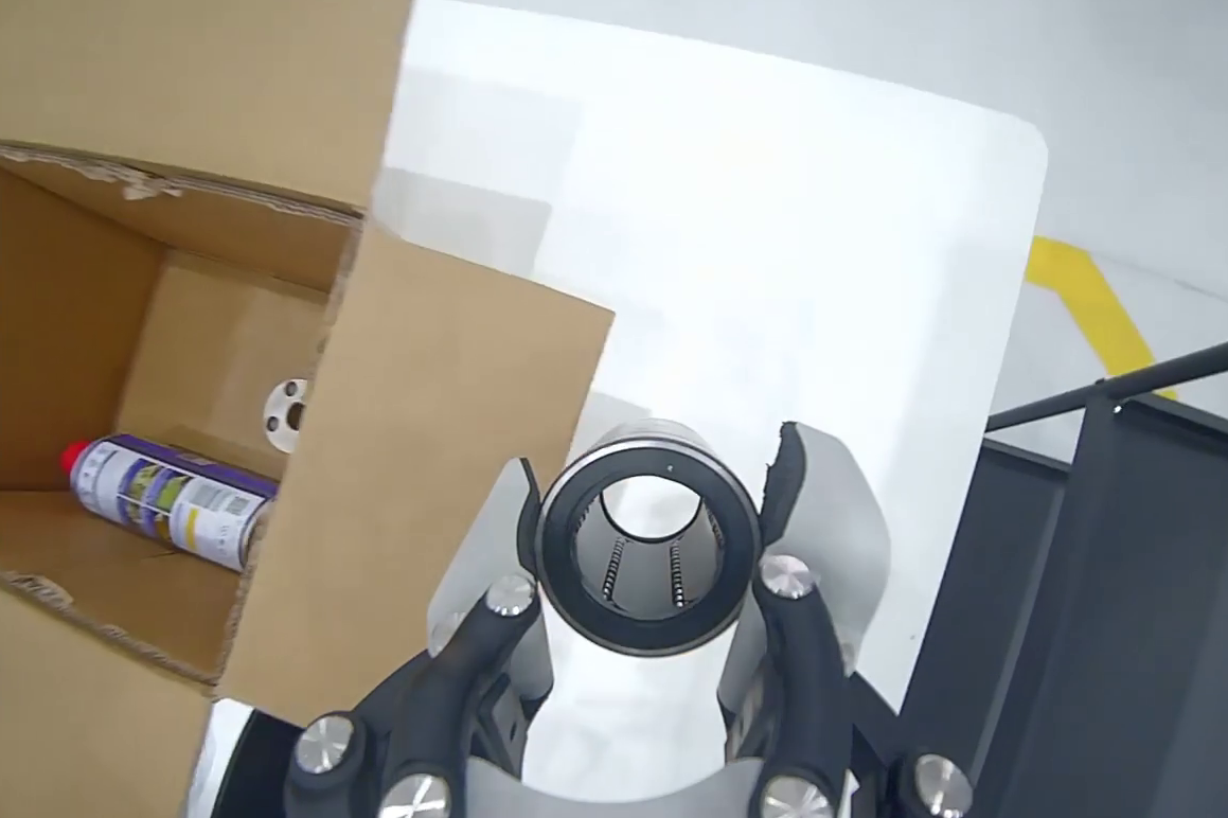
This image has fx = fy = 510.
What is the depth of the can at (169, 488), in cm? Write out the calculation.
Actual size ~ 5.8 cm
Endpoints: (150, 539), (181, 457)
Apparent size = sqrt((181 - 150)**2 + (539 - 457)**2) = 88 px
Distance = focal length * actual size / apparent size = 510 * 5.8 / 88 = 33.6 cm
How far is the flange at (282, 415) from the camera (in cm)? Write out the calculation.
Actual size ~ 5.2 cm
Endpoints: (276, 448), (289, 379)
Apparent size = sqrt((289 - 276)**2 + (448 - 379)**2) = 70 px
Distance = focal length * actual size / apparent size = 510 * 5.2 / 70 = 37.9 cm
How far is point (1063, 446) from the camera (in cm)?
95.1
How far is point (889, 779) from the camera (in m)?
0.070
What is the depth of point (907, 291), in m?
0.353
